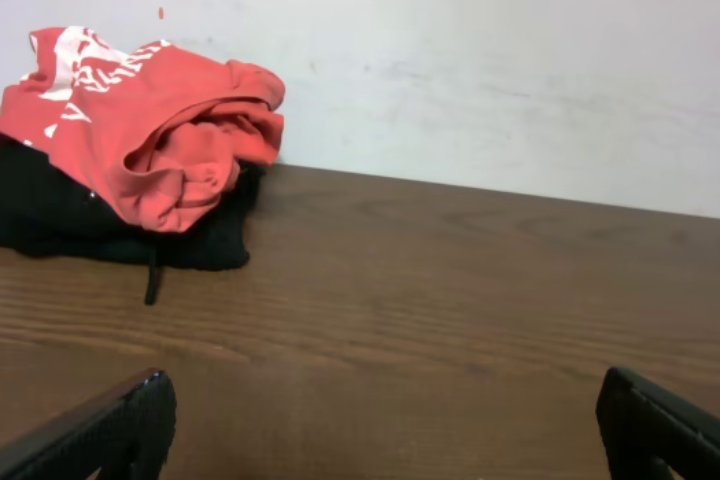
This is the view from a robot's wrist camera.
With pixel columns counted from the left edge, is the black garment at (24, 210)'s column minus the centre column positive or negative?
negative
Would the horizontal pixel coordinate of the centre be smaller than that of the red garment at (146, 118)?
no
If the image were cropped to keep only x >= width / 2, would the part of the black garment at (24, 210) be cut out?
yes
